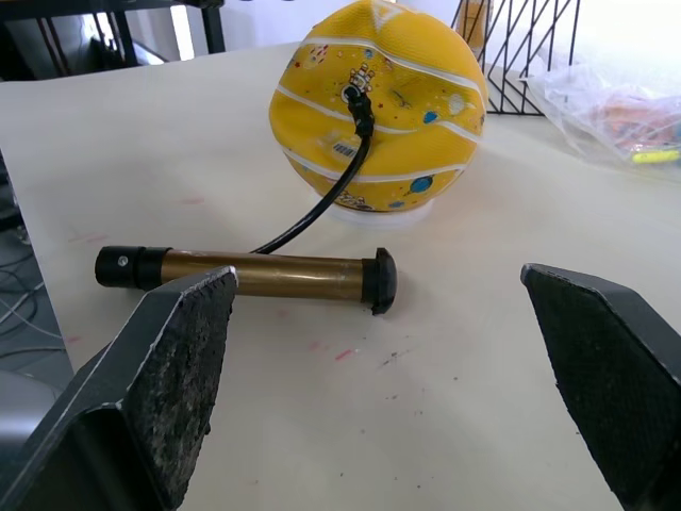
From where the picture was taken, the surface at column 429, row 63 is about 29.6 cm away.
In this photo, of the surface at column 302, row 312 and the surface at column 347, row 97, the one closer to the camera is the surface at column 302, row 312.
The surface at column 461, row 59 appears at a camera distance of 29.5 cm.
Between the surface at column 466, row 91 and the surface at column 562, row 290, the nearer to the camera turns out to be the surface at column 562, row 290.
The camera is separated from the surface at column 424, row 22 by 30.1 cm.
